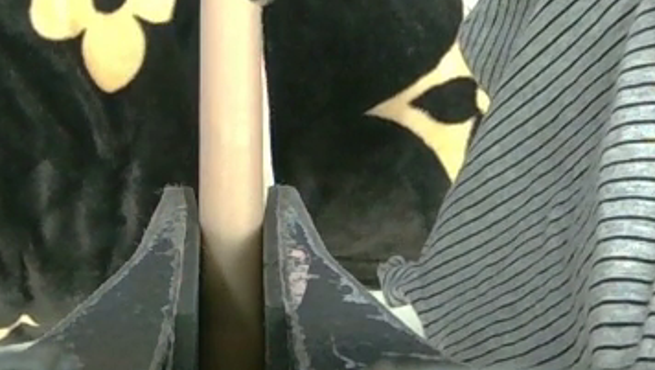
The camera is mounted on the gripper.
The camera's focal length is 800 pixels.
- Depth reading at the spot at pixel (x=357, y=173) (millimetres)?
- about 505 mm
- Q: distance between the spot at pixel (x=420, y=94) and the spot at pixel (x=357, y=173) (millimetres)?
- about 63 mm
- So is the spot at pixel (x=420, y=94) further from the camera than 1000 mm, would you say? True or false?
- false
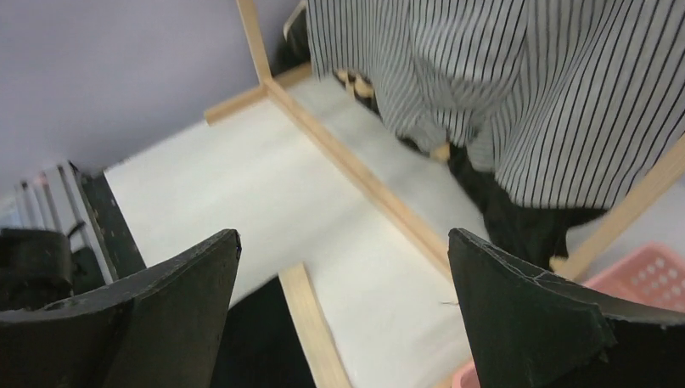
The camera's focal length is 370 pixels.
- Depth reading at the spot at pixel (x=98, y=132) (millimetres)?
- about 667 mm
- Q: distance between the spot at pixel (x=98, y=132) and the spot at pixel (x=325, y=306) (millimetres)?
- about 530 mm
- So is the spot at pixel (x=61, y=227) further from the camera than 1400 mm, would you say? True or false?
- false
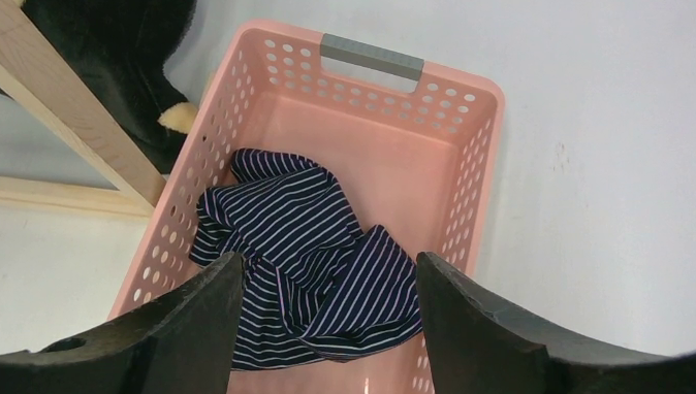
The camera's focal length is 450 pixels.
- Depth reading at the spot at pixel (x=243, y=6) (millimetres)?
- about 450 mm
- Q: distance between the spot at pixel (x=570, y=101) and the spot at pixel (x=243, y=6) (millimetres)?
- about 335 mm
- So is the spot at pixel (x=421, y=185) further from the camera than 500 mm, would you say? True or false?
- false
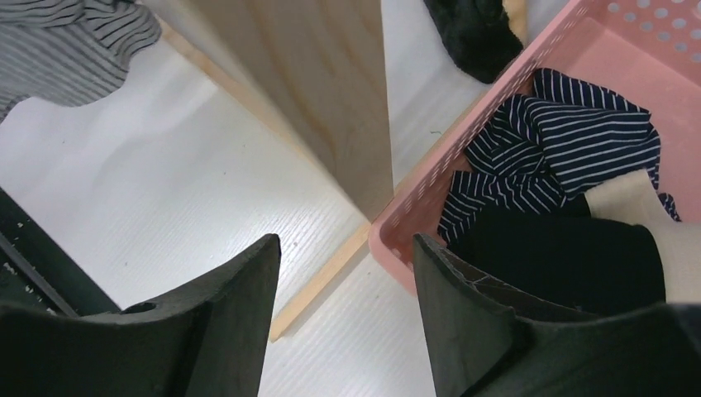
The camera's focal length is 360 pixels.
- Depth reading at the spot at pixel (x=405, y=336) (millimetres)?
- about 296 mm
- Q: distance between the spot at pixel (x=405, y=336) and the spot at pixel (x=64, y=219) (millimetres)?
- about 350 mm
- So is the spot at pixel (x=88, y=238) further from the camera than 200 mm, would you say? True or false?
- true
